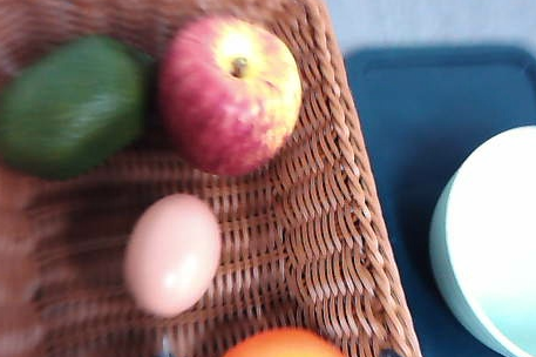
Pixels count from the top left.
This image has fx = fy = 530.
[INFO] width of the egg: 4.3 centimeters
